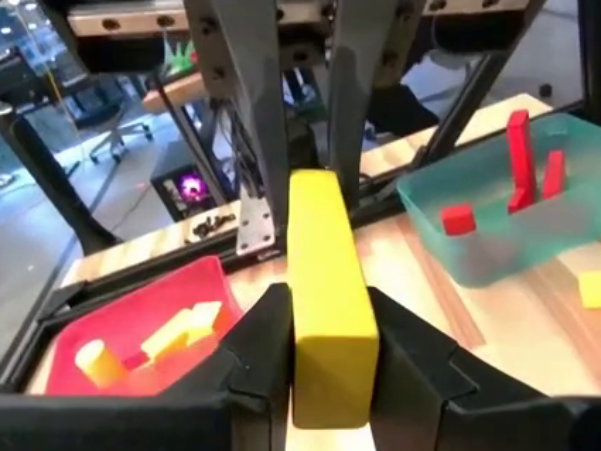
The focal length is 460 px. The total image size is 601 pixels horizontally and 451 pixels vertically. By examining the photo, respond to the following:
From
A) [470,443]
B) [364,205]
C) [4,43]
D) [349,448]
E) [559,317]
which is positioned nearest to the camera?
[470,443]

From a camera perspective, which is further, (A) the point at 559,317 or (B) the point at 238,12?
(A) the point at 559,317

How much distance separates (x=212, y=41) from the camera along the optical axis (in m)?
0.160

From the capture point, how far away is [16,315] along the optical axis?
2.517 meters

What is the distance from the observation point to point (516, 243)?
38.5cm

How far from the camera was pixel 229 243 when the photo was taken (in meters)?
0.609

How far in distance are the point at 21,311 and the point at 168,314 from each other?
2534mm

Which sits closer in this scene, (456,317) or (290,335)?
(290,335)

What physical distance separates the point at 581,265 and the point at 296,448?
278mm

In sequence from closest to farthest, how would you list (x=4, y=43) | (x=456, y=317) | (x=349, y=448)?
(x=349, y=448), (x=456, y=317), (x=4, y=43)

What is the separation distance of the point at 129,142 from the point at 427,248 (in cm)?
416.7

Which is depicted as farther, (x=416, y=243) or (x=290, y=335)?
(x=416, y=243)

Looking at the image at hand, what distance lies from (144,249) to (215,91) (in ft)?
1.872

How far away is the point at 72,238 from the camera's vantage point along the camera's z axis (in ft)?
10.311

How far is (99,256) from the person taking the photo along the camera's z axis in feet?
2.451

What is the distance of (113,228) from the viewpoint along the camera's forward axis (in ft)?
9.712

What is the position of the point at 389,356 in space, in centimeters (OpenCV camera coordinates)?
(1.5, 2.2, 7.7)

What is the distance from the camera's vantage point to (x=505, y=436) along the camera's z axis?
0.151 ft

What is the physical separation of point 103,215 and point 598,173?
10.627 feet

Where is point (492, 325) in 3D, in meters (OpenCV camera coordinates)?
(0.154, 0.081, 0.371)

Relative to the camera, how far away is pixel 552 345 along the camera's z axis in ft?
1.113

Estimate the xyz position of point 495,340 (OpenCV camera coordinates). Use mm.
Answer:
(152, 89, 360)

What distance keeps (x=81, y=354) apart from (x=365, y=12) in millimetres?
410
